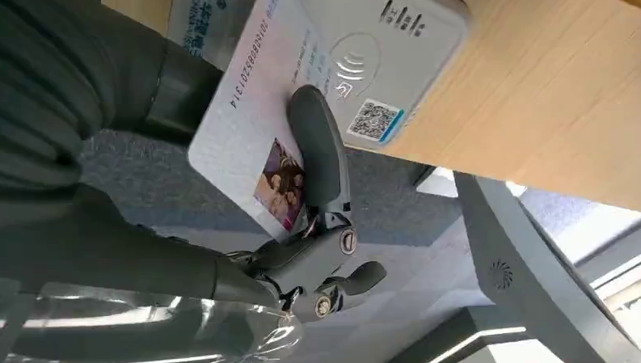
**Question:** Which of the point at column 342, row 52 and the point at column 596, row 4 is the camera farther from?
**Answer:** the point at column 596, row 4

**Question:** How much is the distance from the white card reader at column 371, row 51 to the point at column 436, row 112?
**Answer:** 90 millimetres

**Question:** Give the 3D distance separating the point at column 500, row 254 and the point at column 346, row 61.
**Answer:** 1158 millimetres

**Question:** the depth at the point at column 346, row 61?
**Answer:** 153 millimetres

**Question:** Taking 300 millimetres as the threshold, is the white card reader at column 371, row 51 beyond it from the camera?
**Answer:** nope

